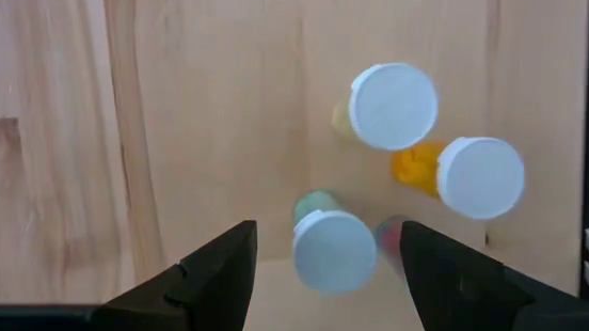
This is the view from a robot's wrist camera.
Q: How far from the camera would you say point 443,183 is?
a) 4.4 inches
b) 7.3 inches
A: a) 4.4 inches
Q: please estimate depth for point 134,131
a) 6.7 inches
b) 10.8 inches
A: a) 6.7 inches
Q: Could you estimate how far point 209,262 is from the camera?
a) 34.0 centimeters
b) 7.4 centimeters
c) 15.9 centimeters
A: b) 7.4 centimeters
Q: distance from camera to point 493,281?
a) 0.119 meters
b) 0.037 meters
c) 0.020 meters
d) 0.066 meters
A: d) 0.066 meters
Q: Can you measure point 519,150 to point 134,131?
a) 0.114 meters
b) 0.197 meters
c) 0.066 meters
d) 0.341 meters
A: b) 0.197 meters
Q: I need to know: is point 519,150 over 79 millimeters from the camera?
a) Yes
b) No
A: a) Yes
